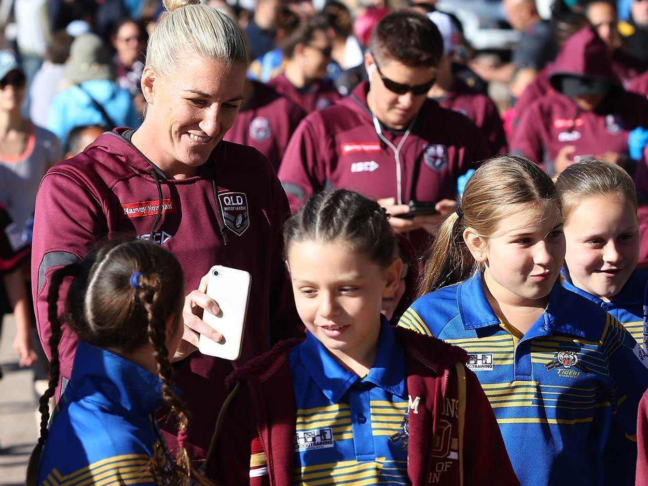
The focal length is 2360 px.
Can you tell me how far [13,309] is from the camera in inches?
460

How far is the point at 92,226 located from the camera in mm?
5958

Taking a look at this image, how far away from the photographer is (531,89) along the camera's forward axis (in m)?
16.3

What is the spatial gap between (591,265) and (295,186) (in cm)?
354

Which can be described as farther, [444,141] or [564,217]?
[444,141]

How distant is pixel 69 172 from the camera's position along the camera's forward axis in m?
6.06

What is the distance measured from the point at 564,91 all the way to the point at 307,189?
3604 mm

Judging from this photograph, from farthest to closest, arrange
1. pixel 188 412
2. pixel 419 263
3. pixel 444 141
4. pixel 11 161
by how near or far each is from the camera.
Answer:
pixel 11 161, pixel 444 141, pixel 419 263, pixel 188 412

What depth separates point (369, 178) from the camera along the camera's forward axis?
34.6 ft

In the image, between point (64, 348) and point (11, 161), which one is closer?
point (64, 348)

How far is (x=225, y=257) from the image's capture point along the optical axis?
626 centimetres

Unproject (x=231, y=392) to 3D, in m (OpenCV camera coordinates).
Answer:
(-0.20, 0.33, 5.17)

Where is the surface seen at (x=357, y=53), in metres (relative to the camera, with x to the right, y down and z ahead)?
(0.26, -1.49, 18.54)

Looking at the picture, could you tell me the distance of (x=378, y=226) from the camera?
5.39 metres

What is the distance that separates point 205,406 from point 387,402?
39.5 inches

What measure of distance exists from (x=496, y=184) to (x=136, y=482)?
1873 millimetres

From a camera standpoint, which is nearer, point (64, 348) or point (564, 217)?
point (64, 348)

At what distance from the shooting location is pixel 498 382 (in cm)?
616

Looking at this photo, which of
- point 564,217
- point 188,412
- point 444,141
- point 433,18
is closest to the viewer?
point 188,412

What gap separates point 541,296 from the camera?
6.20 metres

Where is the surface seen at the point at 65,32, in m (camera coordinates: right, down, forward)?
(-2.48, -2.02, 22.69)

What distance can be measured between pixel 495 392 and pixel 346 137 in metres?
4.66

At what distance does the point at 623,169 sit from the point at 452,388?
2.48 meters
